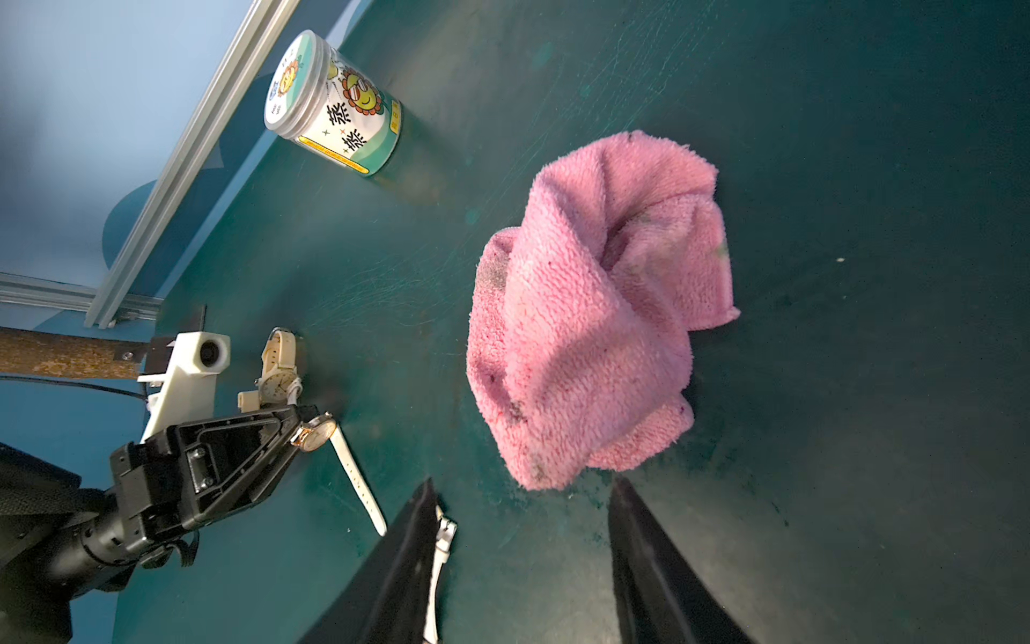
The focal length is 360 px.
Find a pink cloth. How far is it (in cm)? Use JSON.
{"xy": [598, 283], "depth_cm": 12.3}
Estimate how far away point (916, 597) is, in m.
0.115
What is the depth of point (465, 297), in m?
0.256
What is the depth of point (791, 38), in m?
0.169
